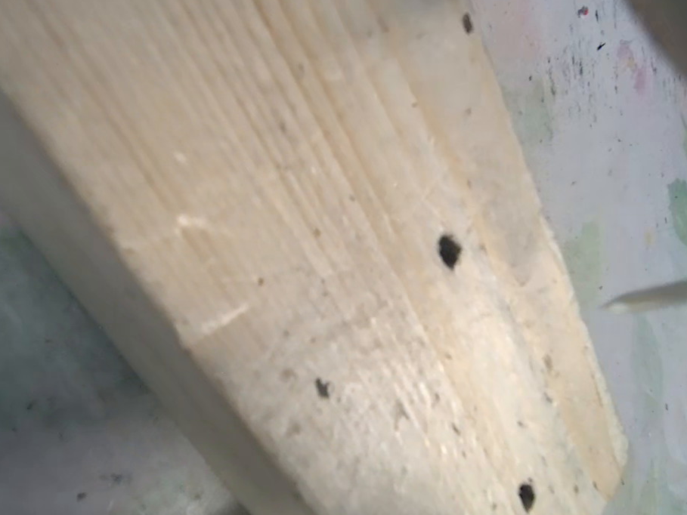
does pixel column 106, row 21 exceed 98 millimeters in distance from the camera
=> No.
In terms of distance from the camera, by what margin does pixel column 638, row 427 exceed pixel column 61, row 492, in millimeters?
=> 143 millimeters.
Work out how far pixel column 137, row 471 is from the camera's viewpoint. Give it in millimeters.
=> 92 millimeters.
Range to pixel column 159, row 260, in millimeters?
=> 63 millimeters.
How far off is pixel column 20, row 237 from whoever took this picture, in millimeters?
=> 84 millimeters.
